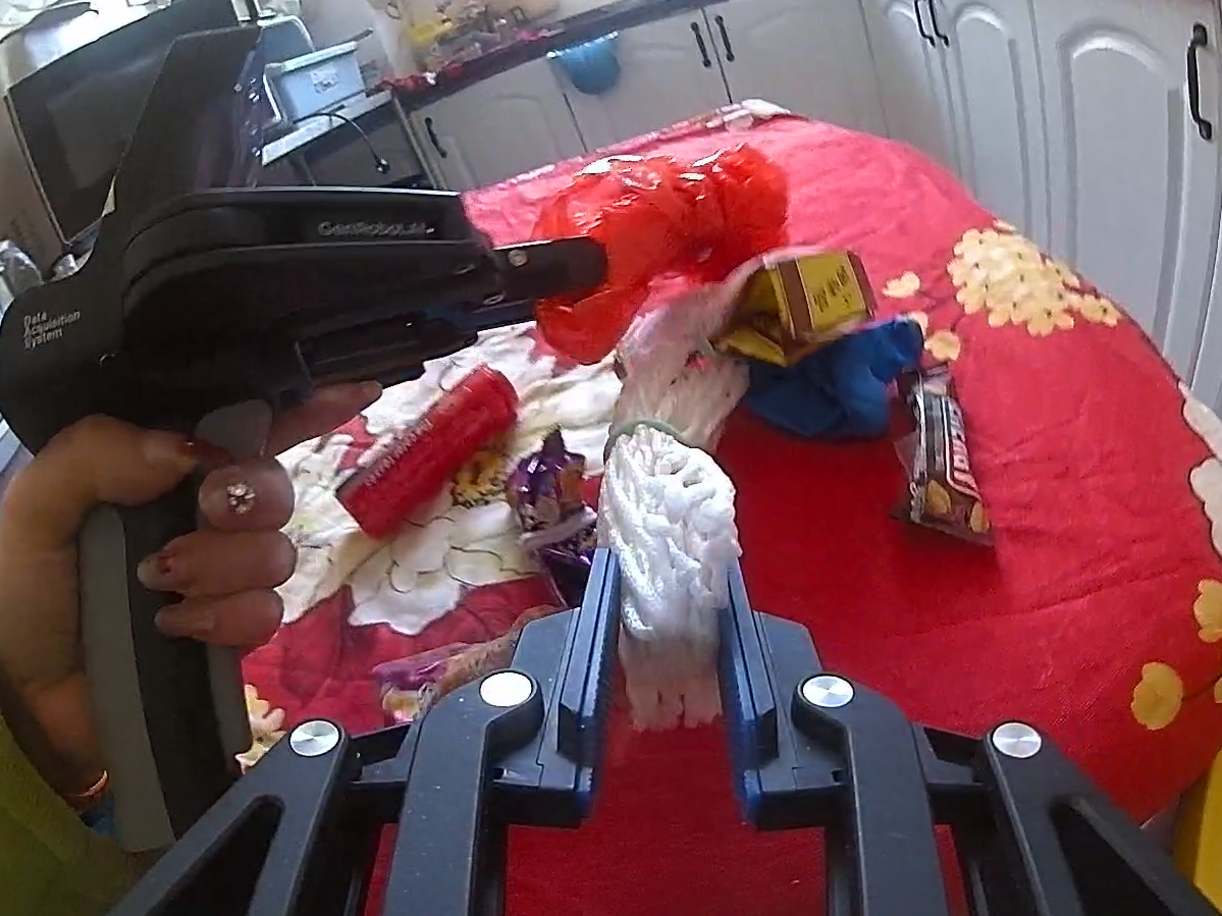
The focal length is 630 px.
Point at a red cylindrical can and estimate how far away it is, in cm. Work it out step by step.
Position in the image: (431, 451)
Endpoints: (411, 426), (454, 476)
Span in pixels = sqrt((454 - 411)^2 + (476 - 426)^2) = 66 px
Actual span ≈ 2.8 cm
Depth = focal length * actual span / span in pixels = 630 * 2.8 / 66 = 26.7 cm
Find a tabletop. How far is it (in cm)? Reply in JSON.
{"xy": [1058, 462], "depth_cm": 16.9}
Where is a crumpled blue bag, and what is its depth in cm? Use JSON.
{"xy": [834, 380], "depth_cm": 20.2}
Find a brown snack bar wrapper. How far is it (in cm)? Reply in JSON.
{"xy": [946, 462], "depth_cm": 17.3}
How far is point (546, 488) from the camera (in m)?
0.20
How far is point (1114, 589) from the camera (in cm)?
13.3
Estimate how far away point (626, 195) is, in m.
0.20
